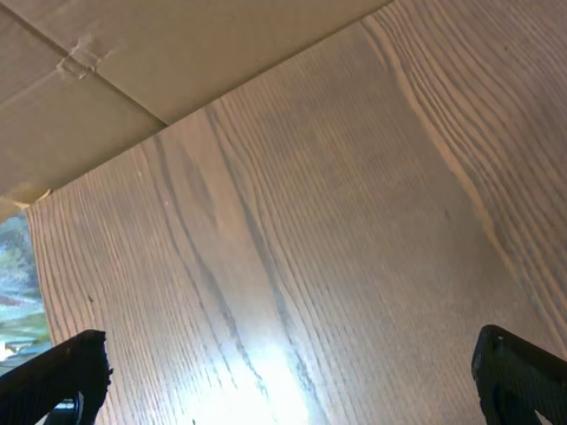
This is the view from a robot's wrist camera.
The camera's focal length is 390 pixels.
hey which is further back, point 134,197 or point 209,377 point 134,197
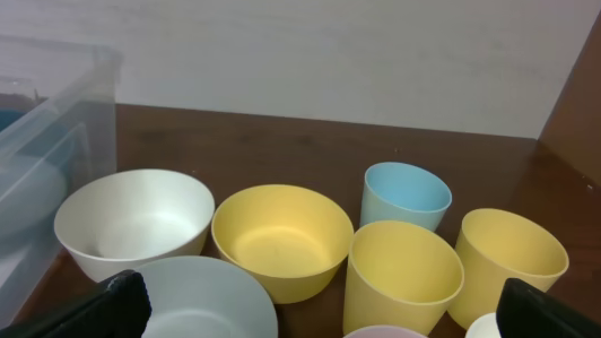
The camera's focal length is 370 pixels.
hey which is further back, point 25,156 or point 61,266 point 61,266
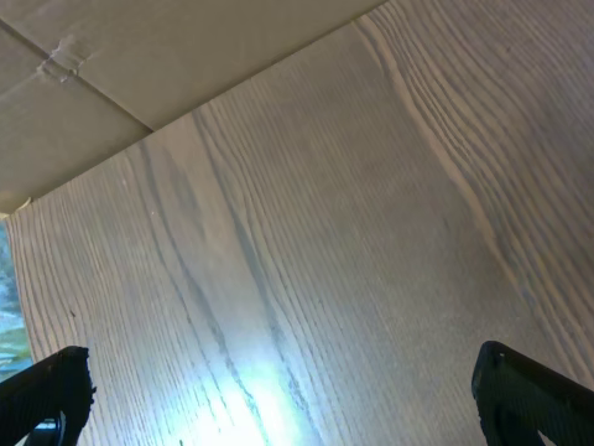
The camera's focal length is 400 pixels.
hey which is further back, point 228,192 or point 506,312 point 228,192
